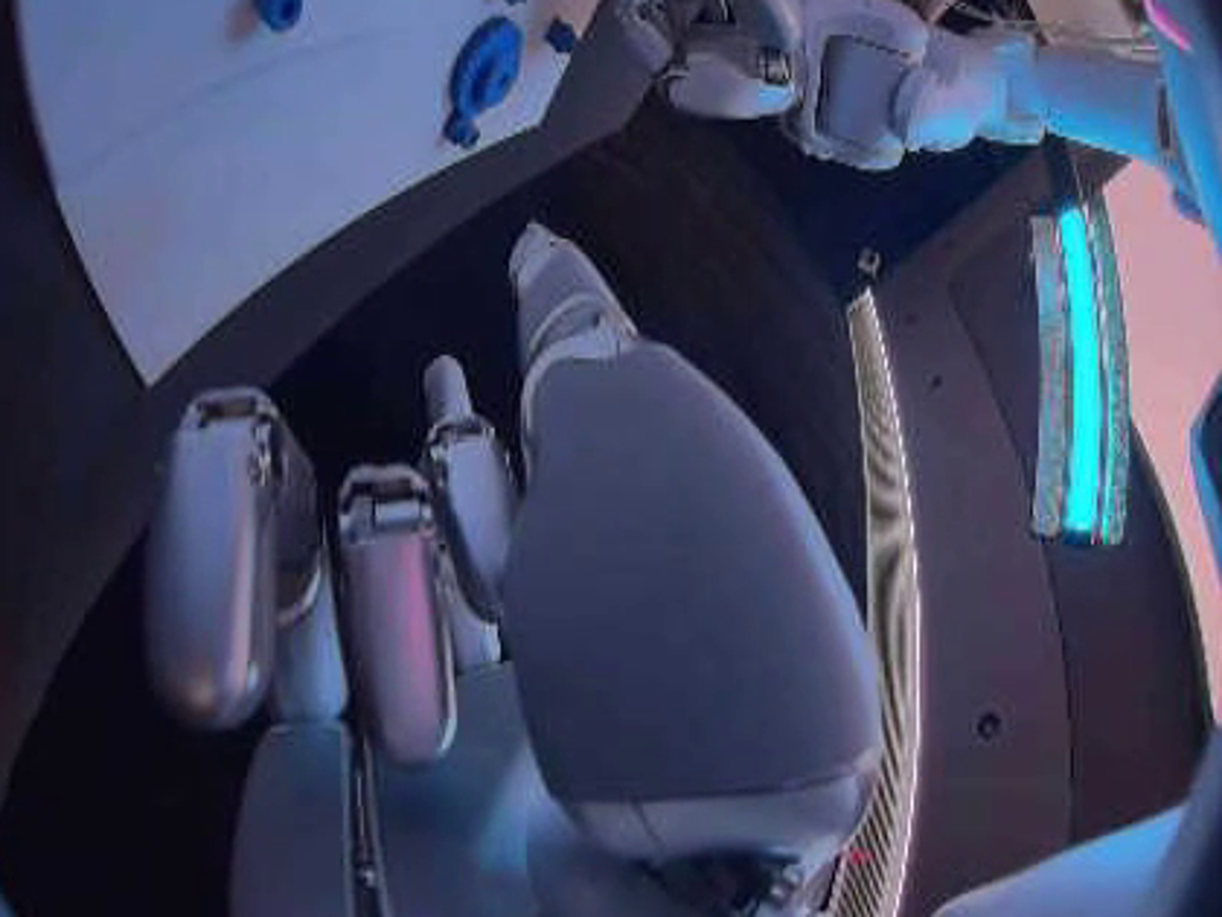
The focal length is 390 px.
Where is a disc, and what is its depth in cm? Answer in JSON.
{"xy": [487, 62], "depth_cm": 20.6}
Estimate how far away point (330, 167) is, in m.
0.171
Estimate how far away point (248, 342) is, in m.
0.204
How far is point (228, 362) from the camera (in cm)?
19.3
